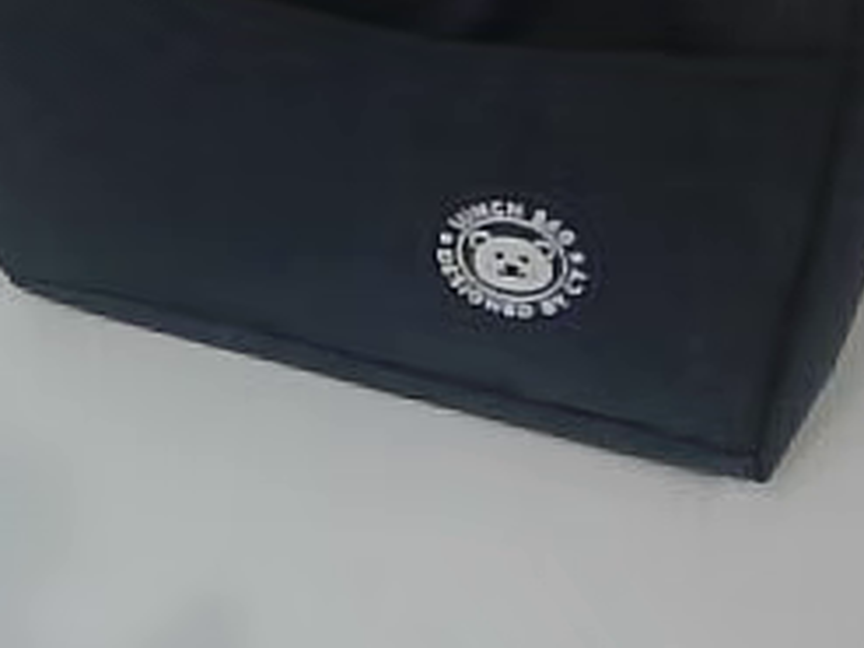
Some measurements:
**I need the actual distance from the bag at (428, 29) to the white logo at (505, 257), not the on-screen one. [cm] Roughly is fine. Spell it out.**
Six centimetres.

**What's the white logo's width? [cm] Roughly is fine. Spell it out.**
Three centimetres.

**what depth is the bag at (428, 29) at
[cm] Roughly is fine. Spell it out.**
Thirty-five centimetres.

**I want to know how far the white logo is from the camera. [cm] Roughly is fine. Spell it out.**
Thirty-nine centimetres.

